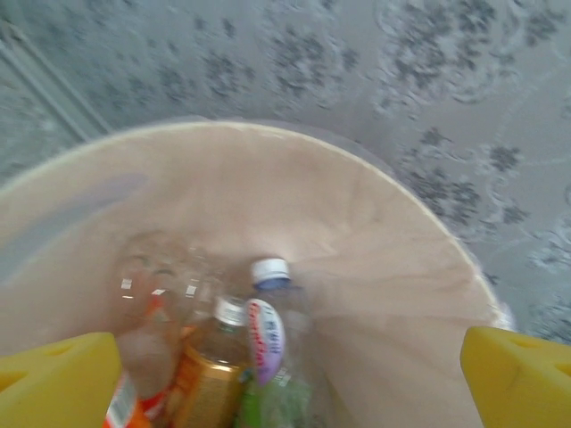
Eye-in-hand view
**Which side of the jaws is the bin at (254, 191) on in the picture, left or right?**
Left.

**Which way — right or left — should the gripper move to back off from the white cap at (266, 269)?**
Right.

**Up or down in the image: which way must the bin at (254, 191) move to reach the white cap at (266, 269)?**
Down.

